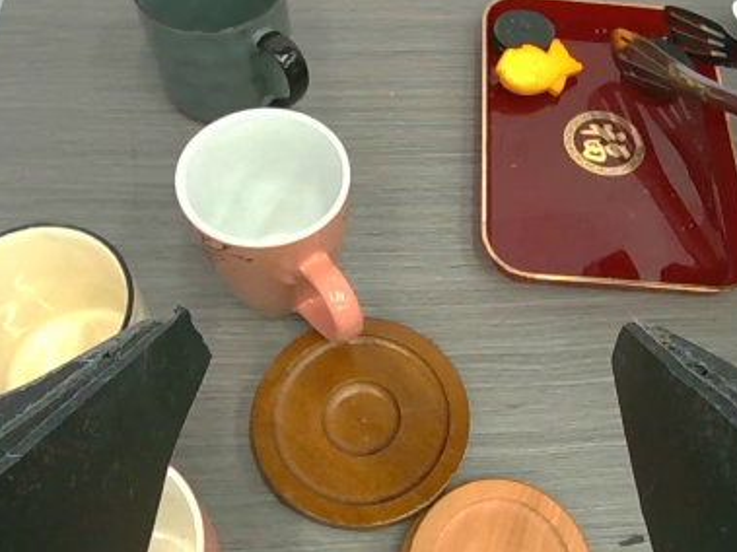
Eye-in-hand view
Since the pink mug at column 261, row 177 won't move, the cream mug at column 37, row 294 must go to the right in the image to meet it.
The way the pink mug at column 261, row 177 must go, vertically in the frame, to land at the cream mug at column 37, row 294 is down.
